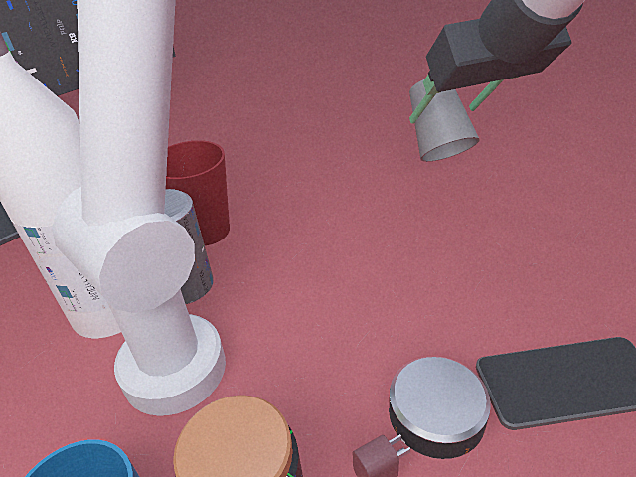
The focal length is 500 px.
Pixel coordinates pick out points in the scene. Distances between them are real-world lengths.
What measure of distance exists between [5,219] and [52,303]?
0.212m

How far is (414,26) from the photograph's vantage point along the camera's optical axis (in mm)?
1304

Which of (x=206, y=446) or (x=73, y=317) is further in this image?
(x=73, y=317)

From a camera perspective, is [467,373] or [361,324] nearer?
[467,373]

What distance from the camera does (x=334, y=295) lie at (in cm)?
57.9

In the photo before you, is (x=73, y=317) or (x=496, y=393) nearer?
(x=496, y=393)

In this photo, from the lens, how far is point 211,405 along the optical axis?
13.74 inches

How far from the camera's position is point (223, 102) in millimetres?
1013

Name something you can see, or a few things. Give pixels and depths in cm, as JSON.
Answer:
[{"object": "phone", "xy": [560, 383], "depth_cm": 46.3}, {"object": "charger", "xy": [379, 458], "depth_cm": 39.0}, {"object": "can", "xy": [438, 406], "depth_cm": 42.3}, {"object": "cup", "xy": [442, 125], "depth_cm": 63.9}]

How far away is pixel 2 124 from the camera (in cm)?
40.2

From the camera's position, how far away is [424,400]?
428mm

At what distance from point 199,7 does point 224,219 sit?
1192 mm

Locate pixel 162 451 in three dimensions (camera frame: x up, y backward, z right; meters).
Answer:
(-0.189, -0.445, -0.138)

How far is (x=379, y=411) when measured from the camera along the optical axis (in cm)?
46.1

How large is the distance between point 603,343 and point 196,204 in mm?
467

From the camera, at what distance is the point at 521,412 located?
443mm

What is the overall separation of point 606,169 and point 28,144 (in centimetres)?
73.9

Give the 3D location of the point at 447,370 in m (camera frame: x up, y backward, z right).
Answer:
(-0.118, -0.450, 0.116)
